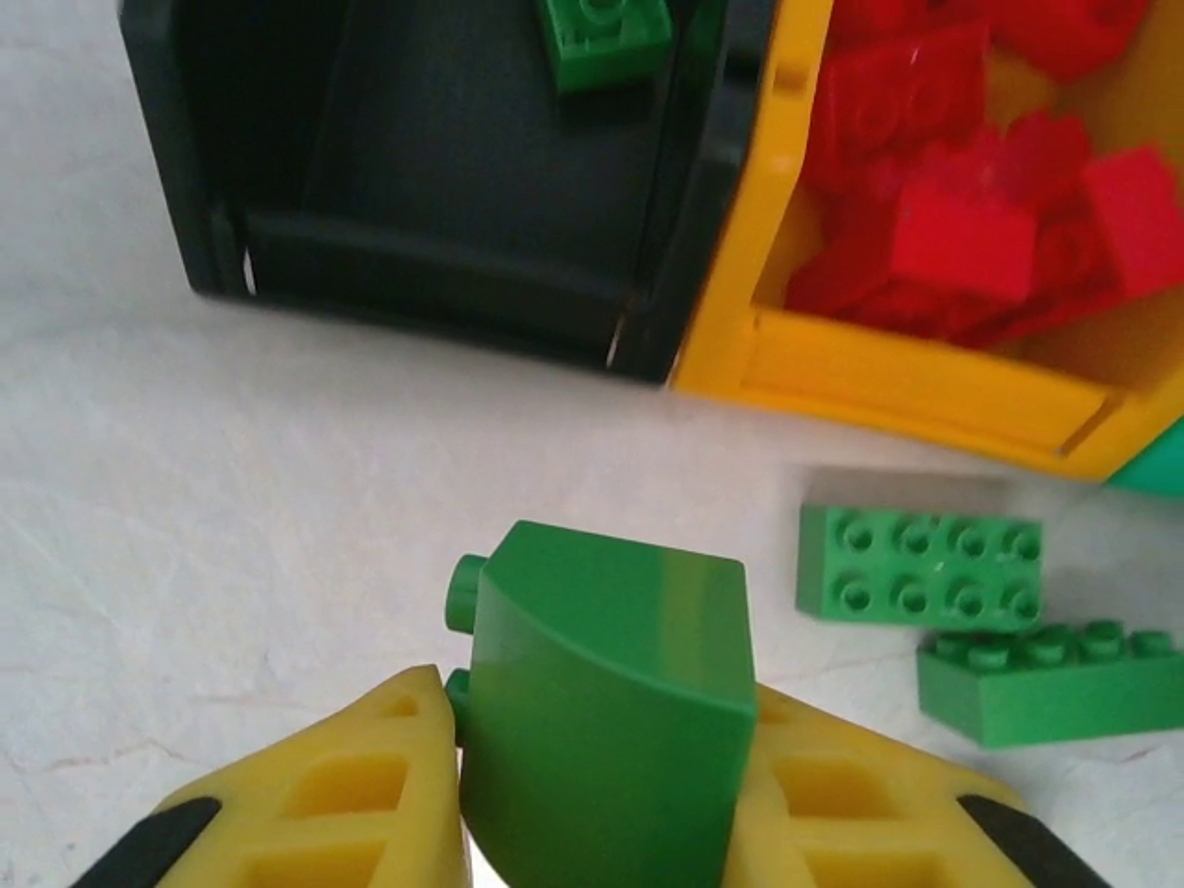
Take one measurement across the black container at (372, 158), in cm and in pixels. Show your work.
True span ≈ 12.1 cm
Edge pixels: (165, 190), (733, 190)
Span in the image = 733 − 165 = 568 px
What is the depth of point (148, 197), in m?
0.206
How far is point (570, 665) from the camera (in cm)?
7.0
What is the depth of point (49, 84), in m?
0.206
